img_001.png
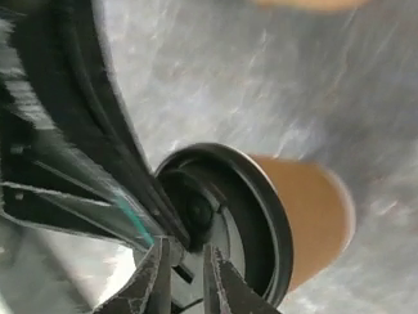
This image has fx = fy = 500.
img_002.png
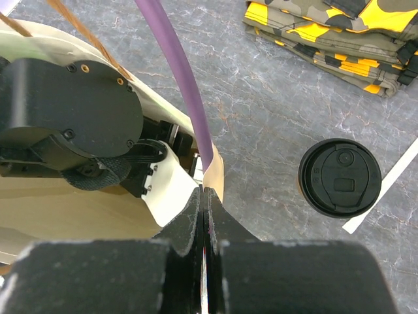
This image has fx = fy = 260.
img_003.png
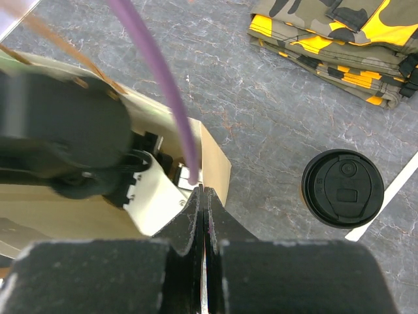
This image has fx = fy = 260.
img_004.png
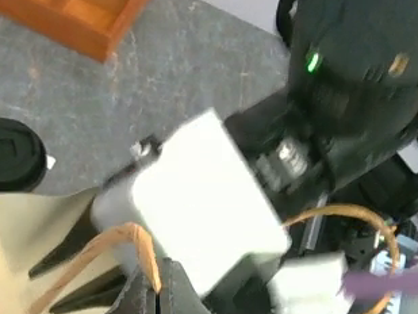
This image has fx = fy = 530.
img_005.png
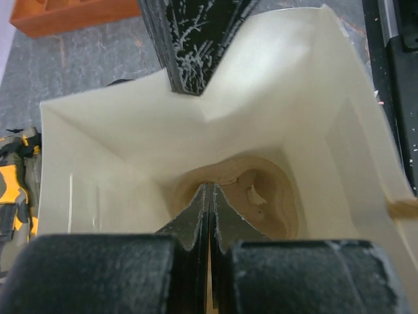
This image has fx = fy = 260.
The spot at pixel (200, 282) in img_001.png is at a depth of 218 millimetres.
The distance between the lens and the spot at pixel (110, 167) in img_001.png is 190 millimetres.
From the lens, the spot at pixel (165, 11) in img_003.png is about 475 millimetres away.
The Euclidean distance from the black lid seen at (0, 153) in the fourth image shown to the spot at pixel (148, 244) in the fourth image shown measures 360 millimetres.
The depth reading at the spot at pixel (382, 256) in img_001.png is 274 millimetres.
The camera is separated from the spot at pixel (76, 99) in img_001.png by 181 millimetres.
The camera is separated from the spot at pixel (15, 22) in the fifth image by 517 millimetres.
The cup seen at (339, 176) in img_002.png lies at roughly 272 millimetres from the camera.
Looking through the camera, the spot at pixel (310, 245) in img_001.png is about 227 millimetres away.
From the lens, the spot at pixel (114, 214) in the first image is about 207 millimetres away.
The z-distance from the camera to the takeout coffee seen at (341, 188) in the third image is 275 millimetres.
